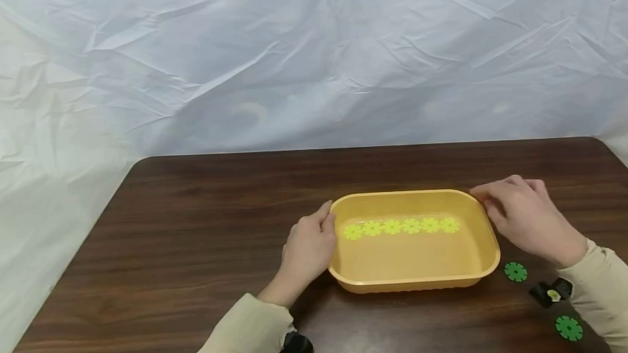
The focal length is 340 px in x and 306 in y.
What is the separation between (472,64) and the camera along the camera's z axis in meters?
0.52

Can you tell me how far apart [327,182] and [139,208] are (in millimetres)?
332

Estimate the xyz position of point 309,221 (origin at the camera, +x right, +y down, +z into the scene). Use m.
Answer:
(-0.004, 0.068, 0.480)

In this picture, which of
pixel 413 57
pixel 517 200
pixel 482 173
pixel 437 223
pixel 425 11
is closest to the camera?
pixel 517 200

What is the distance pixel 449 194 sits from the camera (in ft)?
1.84

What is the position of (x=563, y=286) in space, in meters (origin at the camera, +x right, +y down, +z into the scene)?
(0.282, 0.140, 0.359)

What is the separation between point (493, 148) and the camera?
0.69 meters

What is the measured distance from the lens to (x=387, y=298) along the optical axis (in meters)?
0.50

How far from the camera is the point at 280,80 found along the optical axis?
57.8cm

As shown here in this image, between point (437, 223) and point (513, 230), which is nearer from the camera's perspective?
point (513, 230)

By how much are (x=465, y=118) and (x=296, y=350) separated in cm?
51.4

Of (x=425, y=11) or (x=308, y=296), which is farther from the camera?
(x=308, y=296)

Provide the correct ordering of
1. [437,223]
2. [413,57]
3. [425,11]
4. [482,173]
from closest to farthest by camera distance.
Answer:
[425,11] < [413,57] < [437,223] < [482,173]

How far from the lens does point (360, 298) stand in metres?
0.50

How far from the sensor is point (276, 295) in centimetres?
42.7

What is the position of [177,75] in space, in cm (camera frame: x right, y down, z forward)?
(-20.9, -17.7, 56.6)

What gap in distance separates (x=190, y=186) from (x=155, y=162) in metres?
0.12

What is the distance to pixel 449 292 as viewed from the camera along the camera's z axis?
48.5 centimetres

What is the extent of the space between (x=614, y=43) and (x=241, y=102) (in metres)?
0.64

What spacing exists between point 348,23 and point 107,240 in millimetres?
550

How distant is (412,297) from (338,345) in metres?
0.12

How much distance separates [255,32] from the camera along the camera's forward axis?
1.611 ft

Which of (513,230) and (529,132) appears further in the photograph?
(529,132)
